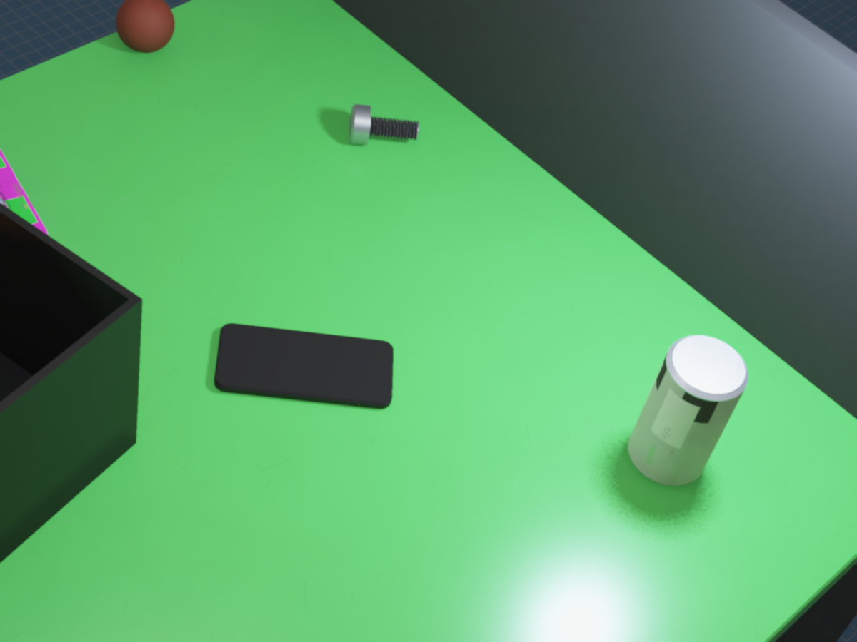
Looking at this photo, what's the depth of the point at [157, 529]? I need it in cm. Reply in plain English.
116 cm, roughly.
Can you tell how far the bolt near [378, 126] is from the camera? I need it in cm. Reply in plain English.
Depth: 146 cm.
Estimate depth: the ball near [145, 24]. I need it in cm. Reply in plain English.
It's 147 cm away.
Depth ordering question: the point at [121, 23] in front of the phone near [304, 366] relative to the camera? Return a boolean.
False
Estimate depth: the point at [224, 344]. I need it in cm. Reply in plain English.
Around 127 cm.
